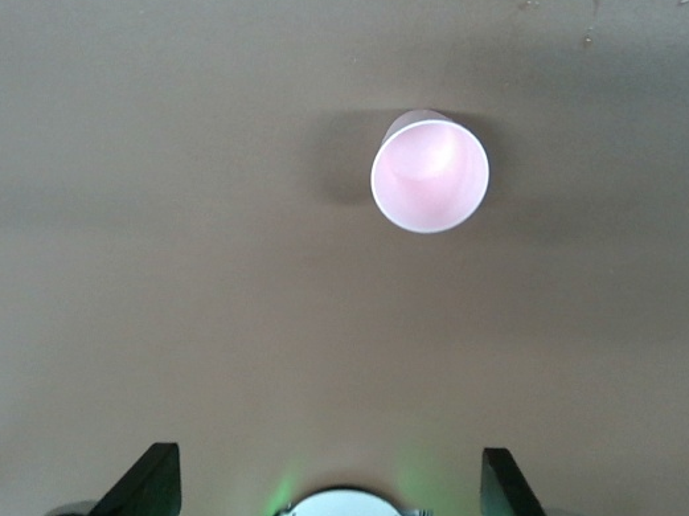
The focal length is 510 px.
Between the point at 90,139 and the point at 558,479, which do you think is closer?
the point at 90,139

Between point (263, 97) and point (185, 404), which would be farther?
point (185, 404)

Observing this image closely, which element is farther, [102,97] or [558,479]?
[558,479]

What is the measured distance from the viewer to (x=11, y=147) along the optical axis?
426 mm

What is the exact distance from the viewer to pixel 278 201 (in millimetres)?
438

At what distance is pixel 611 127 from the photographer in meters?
0.40

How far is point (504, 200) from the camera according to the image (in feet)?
1.41

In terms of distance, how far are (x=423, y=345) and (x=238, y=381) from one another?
19.5cm

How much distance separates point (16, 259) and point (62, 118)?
0.487 ft

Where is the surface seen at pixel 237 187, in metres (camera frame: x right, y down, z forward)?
(-0.089, -0.059, 0.434)

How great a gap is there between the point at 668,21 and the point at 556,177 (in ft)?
0.43

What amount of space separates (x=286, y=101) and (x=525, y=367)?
342 mm

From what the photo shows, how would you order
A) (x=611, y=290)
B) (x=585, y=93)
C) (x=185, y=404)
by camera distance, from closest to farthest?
1. (x=585, y=93)
2. (x=611, y=290)
3. (x=185, y=404)

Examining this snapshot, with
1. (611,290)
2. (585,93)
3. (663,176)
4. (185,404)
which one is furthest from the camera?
(185,404)

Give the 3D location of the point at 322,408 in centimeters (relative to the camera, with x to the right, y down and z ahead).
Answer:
(-2.4, 16.1, 54.3)

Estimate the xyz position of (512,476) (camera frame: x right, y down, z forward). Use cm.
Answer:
(4.3, 5.6, 12.7)

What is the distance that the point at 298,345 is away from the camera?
1.663 feet

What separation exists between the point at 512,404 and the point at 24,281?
0.50 m

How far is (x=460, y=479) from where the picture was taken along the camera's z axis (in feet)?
1.93

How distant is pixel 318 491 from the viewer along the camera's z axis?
1.991 ft

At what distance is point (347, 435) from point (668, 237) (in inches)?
14.79

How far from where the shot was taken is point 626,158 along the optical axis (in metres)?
0.41

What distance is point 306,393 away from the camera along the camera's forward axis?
0.54 meters
